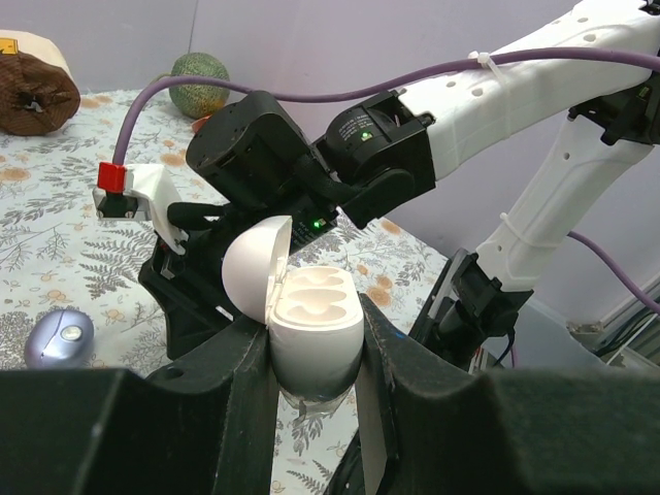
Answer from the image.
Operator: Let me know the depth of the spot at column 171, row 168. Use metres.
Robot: about 0.653 metres
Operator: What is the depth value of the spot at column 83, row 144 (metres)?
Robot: about 0.611 metres
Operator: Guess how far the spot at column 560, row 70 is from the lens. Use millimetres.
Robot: about 286 millimetres
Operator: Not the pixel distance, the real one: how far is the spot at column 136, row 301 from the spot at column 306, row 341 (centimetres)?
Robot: about 39.6 centimetres
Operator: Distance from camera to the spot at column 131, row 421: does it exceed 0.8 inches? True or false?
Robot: true
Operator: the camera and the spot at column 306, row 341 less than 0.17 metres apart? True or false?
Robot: true
